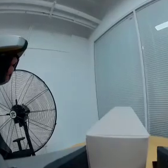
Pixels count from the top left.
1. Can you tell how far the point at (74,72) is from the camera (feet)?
6.7
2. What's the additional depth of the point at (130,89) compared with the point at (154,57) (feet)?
1.0
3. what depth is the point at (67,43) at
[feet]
7.0
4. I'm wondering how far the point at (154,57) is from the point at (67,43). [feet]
6.1
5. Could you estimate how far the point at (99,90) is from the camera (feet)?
6.0
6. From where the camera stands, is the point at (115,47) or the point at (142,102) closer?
point at (142,102)
